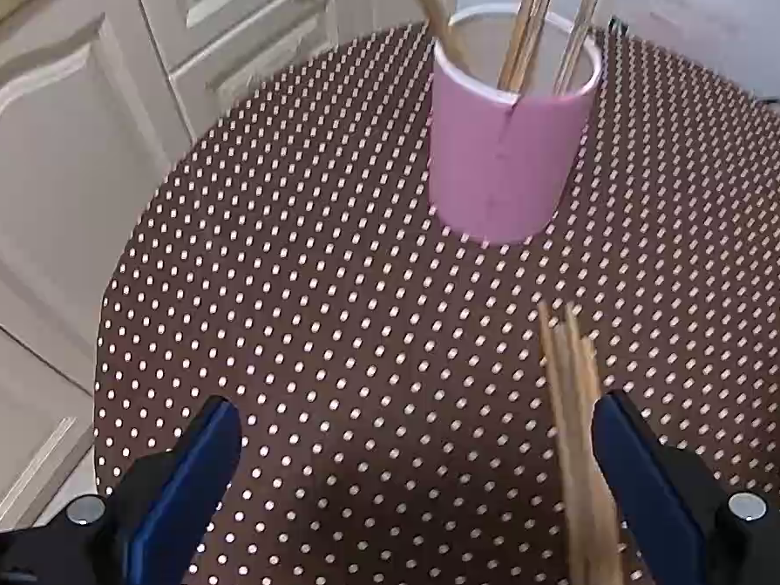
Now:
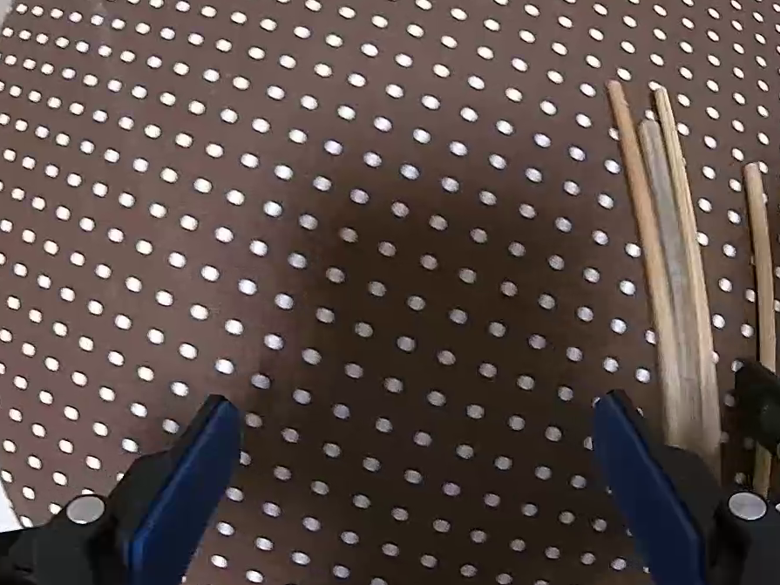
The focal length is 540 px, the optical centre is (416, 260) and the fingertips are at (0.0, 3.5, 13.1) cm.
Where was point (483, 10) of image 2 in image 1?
[450, 262]
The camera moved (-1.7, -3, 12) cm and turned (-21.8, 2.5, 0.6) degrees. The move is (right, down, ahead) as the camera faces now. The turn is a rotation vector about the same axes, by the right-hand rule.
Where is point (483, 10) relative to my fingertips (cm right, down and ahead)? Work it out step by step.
Match in image 1: (450, 262)
Lens distortion: too large to triangulate
Estimated depth ~ 16.6 cm
Right of the camera ~ 2.3 cm
Down from the camera ~ -8.4 cm
From the fingertips = (right, down, depth) - fingertips = (2.3, -8.4, 16.6) - (0.0, 3.5, 13.1) = (2.3, -11.9, 3.5) cm
Between the fingers? no
